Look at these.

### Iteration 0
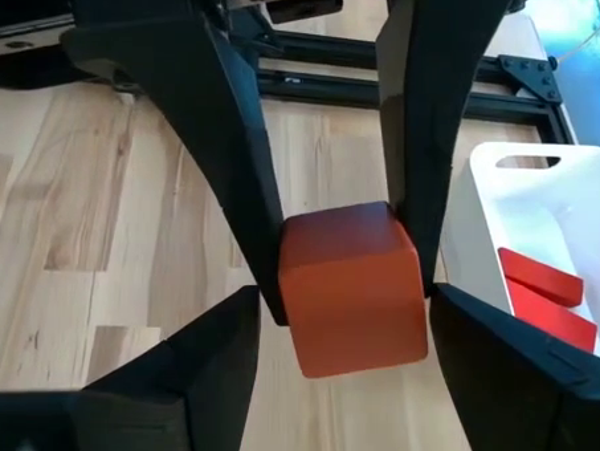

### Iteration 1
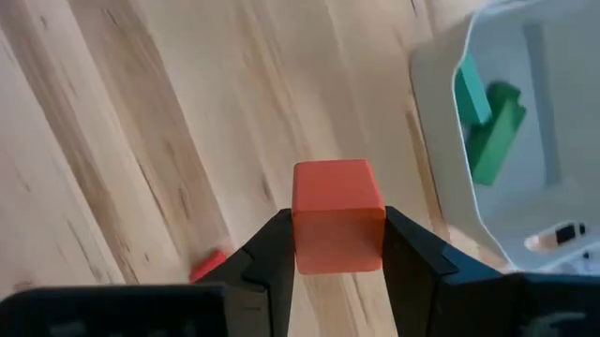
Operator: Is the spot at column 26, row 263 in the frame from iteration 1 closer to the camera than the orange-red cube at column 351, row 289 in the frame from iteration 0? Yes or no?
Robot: No
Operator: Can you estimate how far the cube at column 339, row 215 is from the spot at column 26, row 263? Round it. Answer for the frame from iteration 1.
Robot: 10 inches
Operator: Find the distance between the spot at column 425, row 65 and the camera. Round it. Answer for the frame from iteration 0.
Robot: 4 inches
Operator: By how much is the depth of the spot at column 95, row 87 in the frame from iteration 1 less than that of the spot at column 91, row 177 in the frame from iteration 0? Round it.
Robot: 5 inches
